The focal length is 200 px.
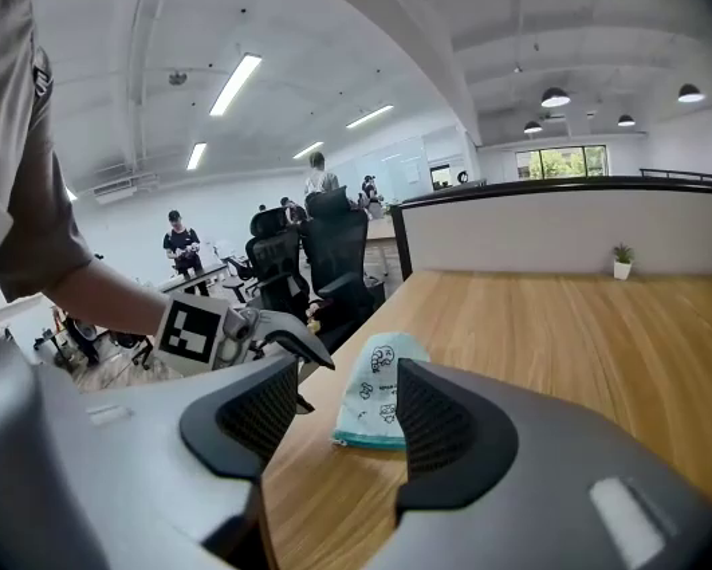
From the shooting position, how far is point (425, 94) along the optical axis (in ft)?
11.775

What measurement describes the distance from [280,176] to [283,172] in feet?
0.567

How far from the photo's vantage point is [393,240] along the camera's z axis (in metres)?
1.423

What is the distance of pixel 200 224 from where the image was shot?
13.999ft

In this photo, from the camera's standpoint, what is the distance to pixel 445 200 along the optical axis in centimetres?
59.3

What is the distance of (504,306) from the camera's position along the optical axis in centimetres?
43.1

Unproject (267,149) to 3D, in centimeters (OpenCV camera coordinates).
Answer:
(-280.2, -427.7, 524.3)

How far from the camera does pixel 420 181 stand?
4626 millimetres

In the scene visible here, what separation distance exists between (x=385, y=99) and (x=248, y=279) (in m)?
5.550

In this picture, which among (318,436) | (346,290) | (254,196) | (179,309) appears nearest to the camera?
(179,309)

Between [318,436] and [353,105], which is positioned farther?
[353,105]

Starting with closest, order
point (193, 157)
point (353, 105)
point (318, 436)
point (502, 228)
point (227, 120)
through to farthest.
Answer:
1. point (318, 436)
2. point (502, 228)
3. point (193, 157)
4. point (227, 120)
5. point (353, 105)

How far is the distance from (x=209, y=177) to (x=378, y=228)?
5.312 meters

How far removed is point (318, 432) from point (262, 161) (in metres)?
6.974

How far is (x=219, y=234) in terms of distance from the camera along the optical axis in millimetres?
4679

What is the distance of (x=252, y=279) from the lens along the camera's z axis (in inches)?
140.15

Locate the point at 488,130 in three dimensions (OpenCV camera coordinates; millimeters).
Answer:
(4265, -4689, 4667)

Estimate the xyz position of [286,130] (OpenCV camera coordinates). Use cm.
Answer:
(-196.9, -438.2, 461.4)

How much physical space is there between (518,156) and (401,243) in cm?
722.6

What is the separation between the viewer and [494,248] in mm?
565

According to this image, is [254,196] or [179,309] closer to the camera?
[179,309]

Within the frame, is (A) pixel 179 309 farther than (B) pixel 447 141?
No

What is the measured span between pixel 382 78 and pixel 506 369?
17.726 feet
